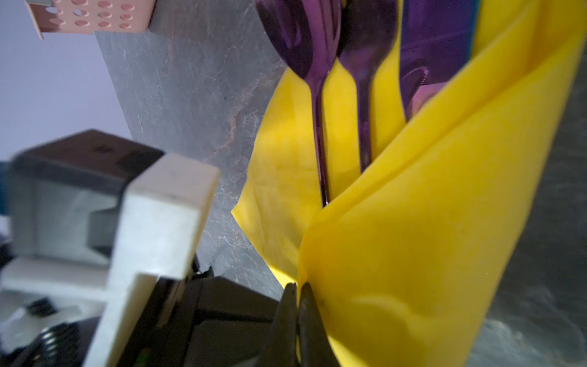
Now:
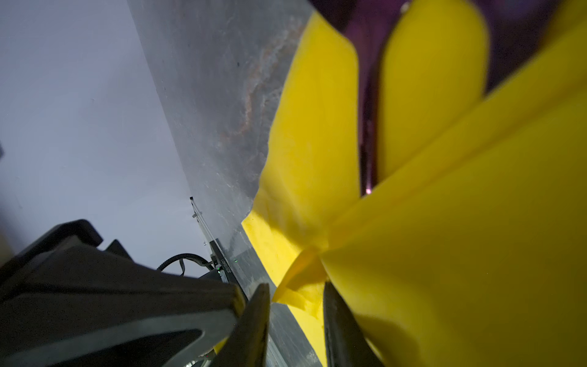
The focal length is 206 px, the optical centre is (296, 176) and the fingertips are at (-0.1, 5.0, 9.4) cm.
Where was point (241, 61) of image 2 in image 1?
[227, 96]
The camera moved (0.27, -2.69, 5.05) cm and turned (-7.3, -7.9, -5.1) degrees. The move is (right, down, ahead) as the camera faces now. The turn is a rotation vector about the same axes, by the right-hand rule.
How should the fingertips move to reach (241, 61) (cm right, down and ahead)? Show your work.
In image 1: (227, 96)
Lens distortion: small
Without the rotation = (227, 96) rotated by (7.3, 7.9, 5.1) degrees = (263, 63)
Shift in x = 263 − 241 = 22 px
Pixels from centre = 263 − 296 = -33 px
Depth = (focal length × move right − pixels from centre × move ahead) / shift = (206 × 0.27 − (-33) × 5.05) / 22 = (55.62 − (-166.65)) / 22 = 222.27 / 22 = 10.1 cm
Right of the camera ≈ -2.7 cm
Down from the camera ≈ -5.3 cm
Offset = (right, down, depth) − fingertips = (-2.7, -5.3, 10.1) − (-0.1, 5.0, 9.4) = (-2.6, -10.3, 0.7) cm
Between the fingers? no
